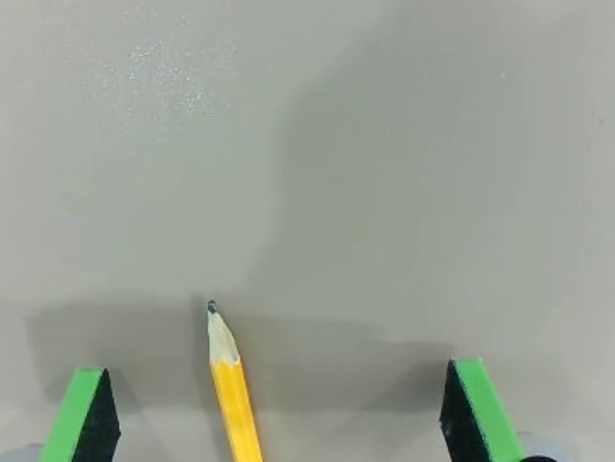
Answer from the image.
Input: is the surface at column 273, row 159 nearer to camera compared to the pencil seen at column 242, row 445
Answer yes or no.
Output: yes
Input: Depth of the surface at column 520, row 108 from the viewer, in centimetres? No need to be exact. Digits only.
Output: 13
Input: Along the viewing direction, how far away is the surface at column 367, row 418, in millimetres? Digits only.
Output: 162
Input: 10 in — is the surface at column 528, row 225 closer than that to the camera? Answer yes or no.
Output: yes
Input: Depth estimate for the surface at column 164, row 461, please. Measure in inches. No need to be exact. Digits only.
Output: 7
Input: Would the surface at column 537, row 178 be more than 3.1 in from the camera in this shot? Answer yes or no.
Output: yes
